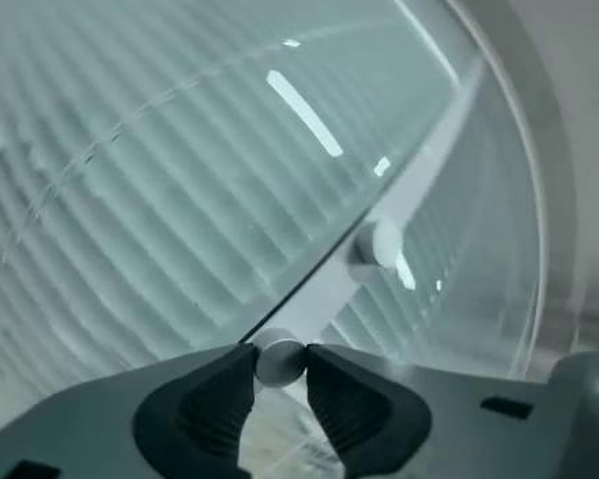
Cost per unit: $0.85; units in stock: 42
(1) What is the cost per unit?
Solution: The cost per unit is $0.85.
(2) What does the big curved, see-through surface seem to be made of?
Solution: Clear plastic or glass
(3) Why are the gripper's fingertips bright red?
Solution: The fingertips aren't red; they are black.
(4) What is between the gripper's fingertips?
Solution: A small, pale, rounded knob is between the fingertips.
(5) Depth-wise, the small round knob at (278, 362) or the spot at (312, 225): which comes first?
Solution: The small round knob at (278, 362).
